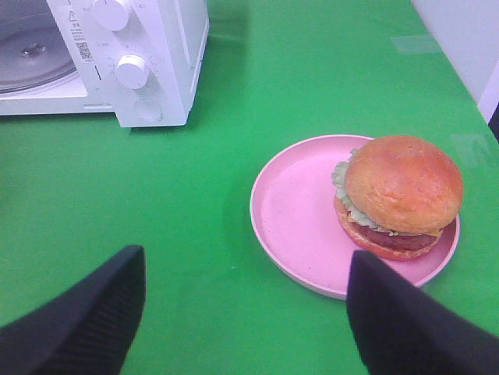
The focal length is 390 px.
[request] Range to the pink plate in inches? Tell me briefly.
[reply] About 17.0 inches from the camera.
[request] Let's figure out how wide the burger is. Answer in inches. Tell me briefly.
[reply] Looks like 4.6 inches.
